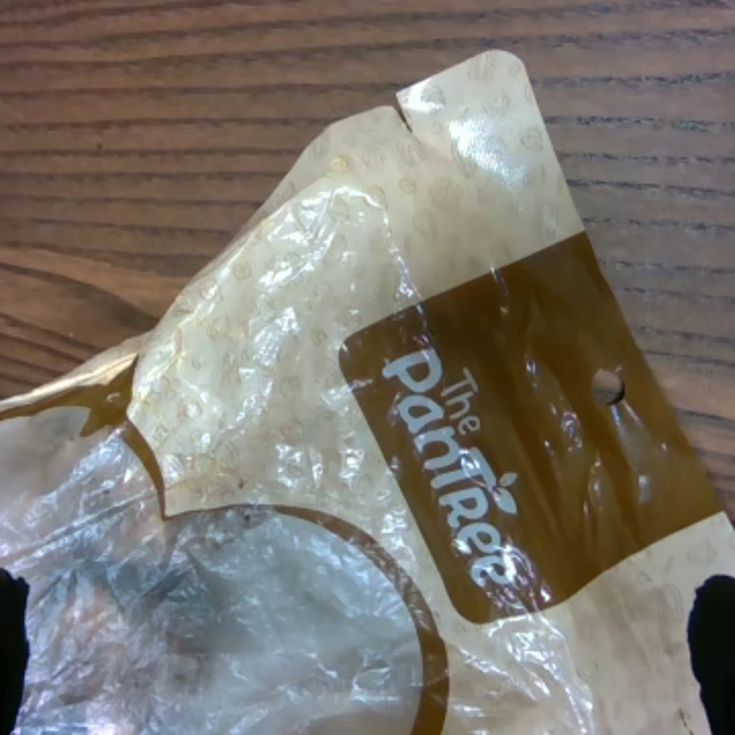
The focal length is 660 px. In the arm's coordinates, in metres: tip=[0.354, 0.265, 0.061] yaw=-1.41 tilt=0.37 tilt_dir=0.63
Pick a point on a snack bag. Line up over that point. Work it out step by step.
Snack bag: at (350, 513)
Going straight down, the gripper lands at: (417, 495)
Error right in the image ≈ -0.015 m
Error up in the image ≈ -0.005 m
Image right, in the arm's axes = (cos(yaw), sin(yaw)) = (cos(-1.41), sin(-1.41)) = (0.160, -0.987)
Image up, in the arm's axes = (-sin(yaw), cos(yaw)) = (0.987, 0.160)
Move = error right × image right + error up × image up = -0.015 × (0.160, -0.987) + (-0.005) × (0.987, 0.160) = (-0.007, 0.014) m
Goal = tip + move = (0.354, 0.265) + (-0.007, 0.014) = (0.347, 0.279) m
Distance to move = √((-0.007)² + 0.014²) = 0.016 m
Lined up before the move (within 0.02 m)? 0.016 < 0.02, so yes
